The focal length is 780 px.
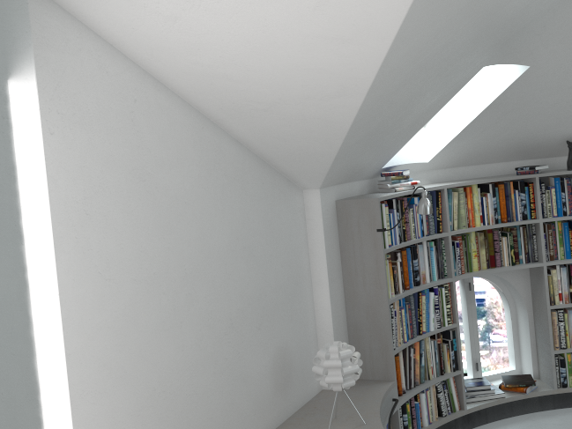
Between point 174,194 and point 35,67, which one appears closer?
point 35,67

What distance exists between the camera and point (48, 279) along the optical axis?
3392 mm

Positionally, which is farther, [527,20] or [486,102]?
[486,102]

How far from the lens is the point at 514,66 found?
5846mm

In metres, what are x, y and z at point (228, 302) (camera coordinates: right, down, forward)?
(-0.34, 0.52, 4.66)

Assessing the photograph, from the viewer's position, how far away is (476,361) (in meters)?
10.8

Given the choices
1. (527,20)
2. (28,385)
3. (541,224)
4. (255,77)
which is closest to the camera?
(28,385)

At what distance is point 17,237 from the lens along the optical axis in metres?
3.44

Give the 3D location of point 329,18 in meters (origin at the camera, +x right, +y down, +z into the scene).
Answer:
(0.19, -0.86, 3.36)

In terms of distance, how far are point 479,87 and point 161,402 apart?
358 centimetres

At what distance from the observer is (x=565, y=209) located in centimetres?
678

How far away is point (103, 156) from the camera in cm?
368

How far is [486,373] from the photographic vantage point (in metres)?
15.9

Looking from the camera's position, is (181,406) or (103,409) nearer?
(103,409)

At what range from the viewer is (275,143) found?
4846 millimetres

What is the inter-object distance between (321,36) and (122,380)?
6.10 ft

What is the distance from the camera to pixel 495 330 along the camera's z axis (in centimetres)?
2653

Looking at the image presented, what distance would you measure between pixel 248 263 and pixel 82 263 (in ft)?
5.04

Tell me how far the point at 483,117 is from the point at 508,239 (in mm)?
1180

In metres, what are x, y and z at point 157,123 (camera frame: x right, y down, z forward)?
(-0.67, -0.48, 4.08)

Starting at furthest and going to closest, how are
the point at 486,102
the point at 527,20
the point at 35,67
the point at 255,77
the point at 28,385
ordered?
the point at 486,102 > the point at 527,20 > the point at 255,77 > the point at 28,385 > the point at 35,67

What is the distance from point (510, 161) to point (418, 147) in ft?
3.42

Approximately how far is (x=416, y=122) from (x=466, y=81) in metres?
0.47
